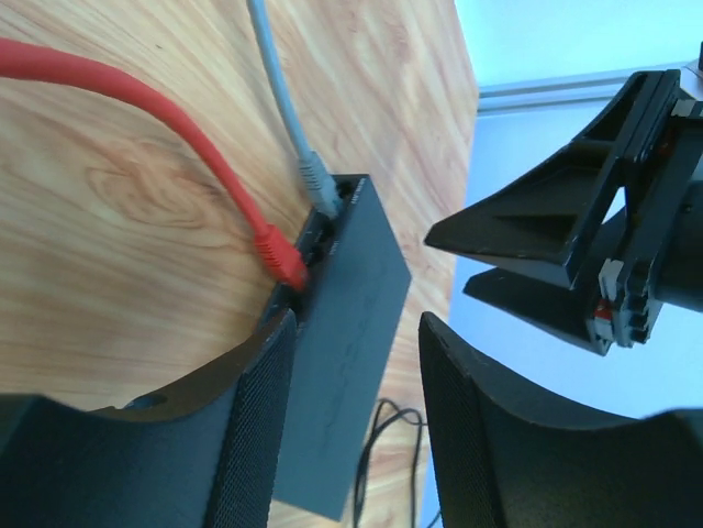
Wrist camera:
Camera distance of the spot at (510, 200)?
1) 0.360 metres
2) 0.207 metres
2)
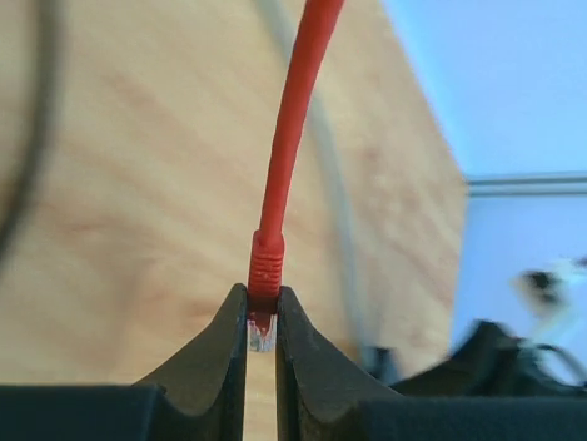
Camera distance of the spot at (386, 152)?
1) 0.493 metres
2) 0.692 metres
1)
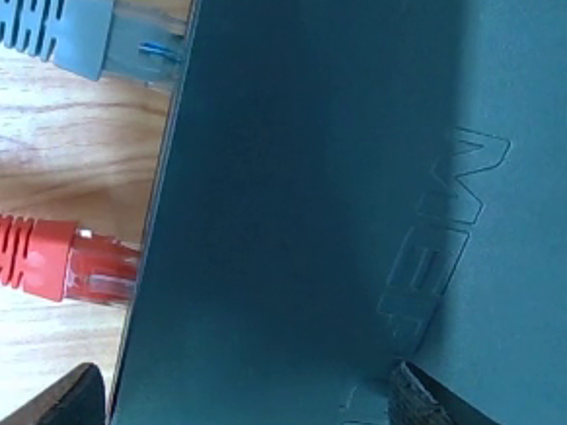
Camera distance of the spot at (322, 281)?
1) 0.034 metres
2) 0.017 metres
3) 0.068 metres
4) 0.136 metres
4)
